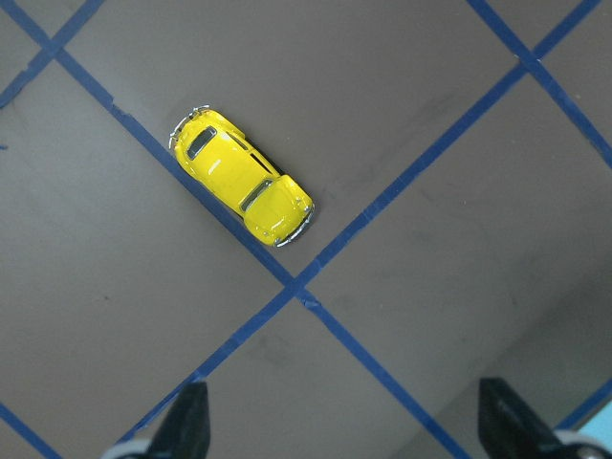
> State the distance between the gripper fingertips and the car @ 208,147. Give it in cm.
I'd put it at 19.3 centimeters.
